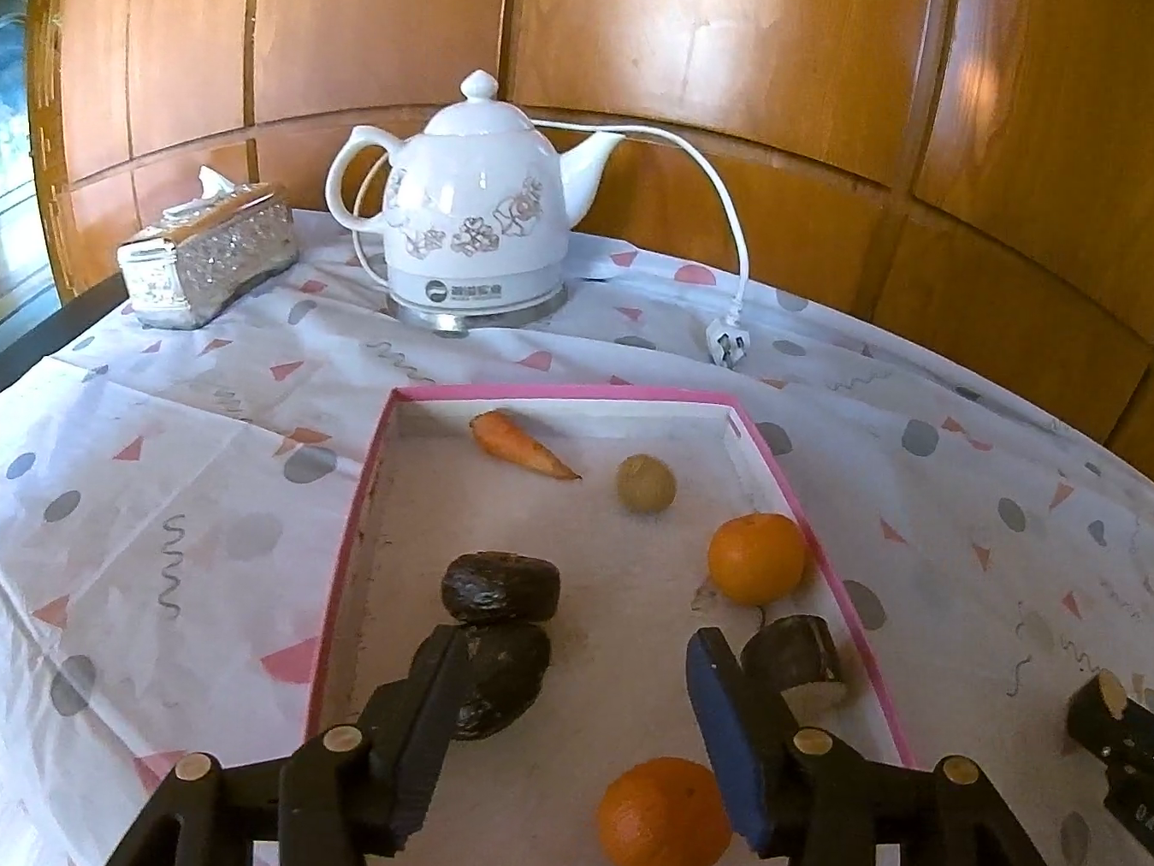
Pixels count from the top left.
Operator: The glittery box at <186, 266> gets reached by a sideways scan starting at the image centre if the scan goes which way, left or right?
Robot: Left.
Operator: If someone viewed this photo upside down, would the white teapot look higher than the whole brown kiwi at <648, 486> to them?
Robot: No.
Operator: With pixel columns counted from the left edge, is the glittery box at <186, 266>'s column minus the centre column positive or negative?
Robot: Negative.
